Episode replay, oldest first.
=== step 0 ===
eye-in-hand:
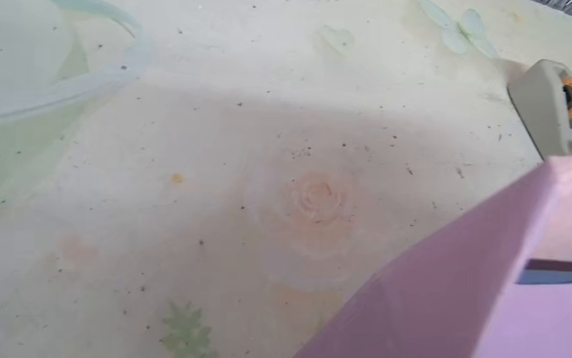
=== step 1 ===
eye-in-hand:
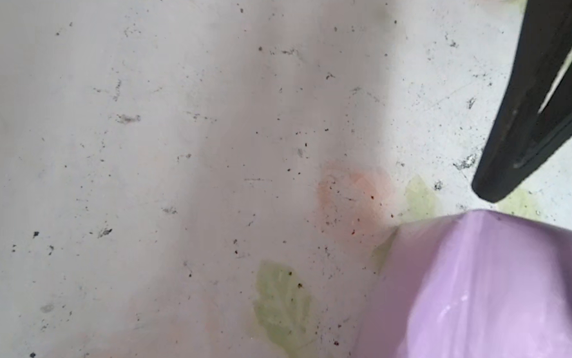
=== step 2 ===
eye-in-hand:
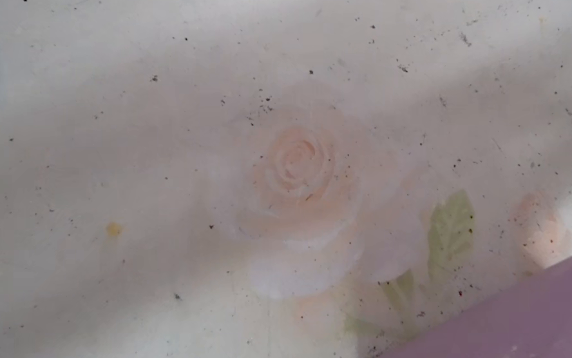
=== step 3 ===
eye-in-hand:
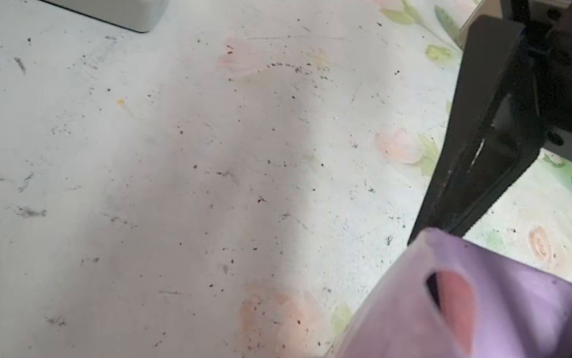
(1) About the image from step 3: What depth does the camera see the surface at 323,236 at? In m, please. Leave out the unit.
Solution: 0.262
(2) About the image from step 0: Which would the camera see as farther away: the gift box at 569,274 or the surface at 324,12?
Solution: surface at 324,12
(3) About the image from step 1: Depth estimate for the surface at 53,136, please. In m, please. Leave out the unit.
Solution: 0.243
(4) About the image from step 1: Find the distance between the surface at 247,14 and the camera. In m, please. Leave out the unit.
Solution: 0.247
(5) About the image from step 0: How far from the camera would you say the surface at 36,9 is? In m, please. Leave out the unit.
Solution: 0.292
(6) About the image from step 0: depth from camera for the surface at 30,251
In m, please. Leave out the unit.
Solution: 0.228
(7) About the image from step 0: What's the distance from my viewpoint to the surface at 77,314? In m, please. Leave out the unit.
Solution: 0.222
